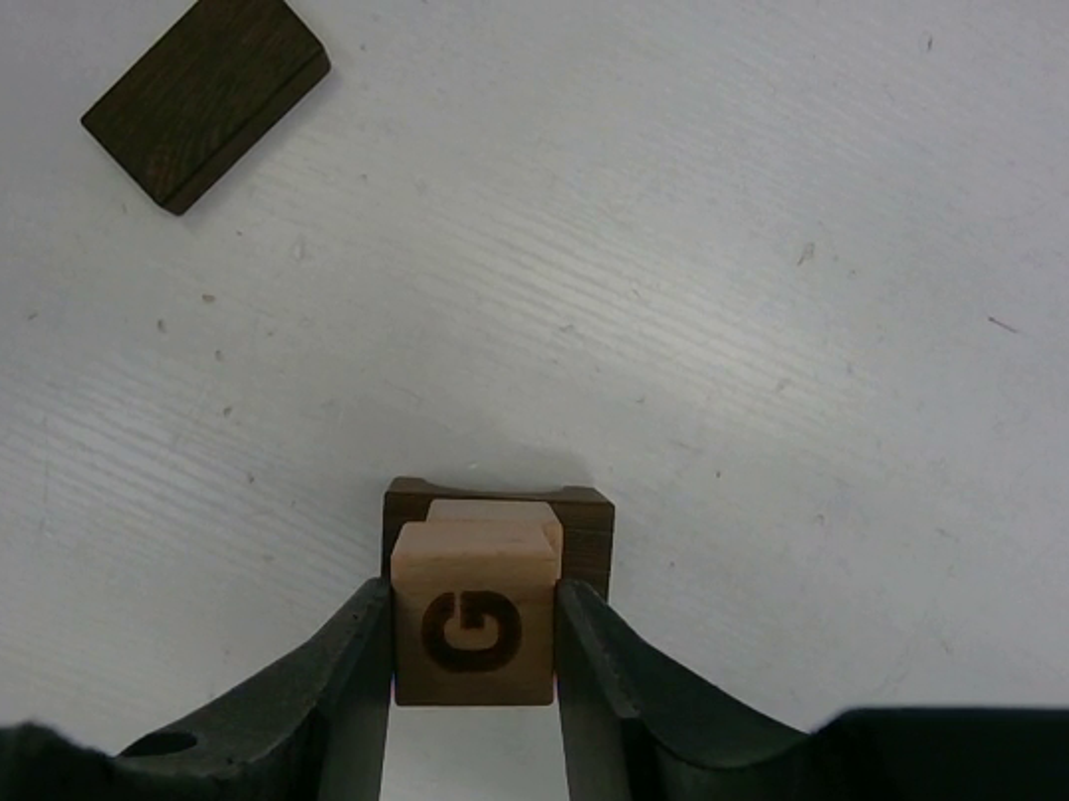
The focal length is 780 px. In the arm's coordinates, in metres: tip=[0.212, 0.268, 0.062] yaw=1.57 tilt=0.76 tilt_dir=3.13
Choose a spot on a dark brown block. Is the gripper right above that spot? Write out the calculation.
Dark brown block: at (238, 60)
Going straight down, the gripper lands at: (478, 582)
Offset right in the picture ≈ -0.059 m
Offset up in the picture ≈ 0.117 m
Picture right, in the arm's axes = (cos(yaw), sin(yaw)) = (cos(1.57), sin(1.57)) = (0.001, 1.000)
Picture up, in the arm's axes = (-sin(yaw), cos(yaw)) = (-1.000, 0.001)
Move = offset right * picture right + offset up * picture up = -0.059 * (0.001, 1.000) + 0.117 * (-1.000, 0.001) = (-0.117, -0.059) m
Goal = tip + move = (0.212, 0.268) + (-0.117, -0.059) = (0.095, 0.209) m
Distance to move = sqrt((-0.117)^2 + (-0.059)^2) = 0.131 m
Lined up (within 0.02 m)? 0.131 >= 0.02, so no
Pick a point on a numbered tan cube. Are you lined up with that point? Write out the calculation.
Numbered tan cube: at (473, 583)
Going straight down, the gripper lands at: (478, 582)
Offset right in the picture ≈ -0.001 m
Offset up in the picture ≈ 0.002 m
Picture right, in the arm's axes = (cos(yaw), sin(yaw)) = (cos(1.57), sin(1.57)) = (0.001, 1.000)
Picture up, in the arm's axes = (-sin(yaw), cos(yaw)) = (-1.000, 0.001)
Move = offset right * picture right + offset up * picture up = -0.001 * (0.001, 1.000) + 0.002 * (-1.000, 0.001) = (-0.002, -0.001) m
Goal = tip + move = (0.212, 0.268) + (-0.002, -0.001) = (0.210, 0.267) m
Distance to move = sqrt((-0.002)^2 + (-0.001)^2) = 0.002 m
Lined up (within 0.02 m)? 0.002 < 0.02, so yes
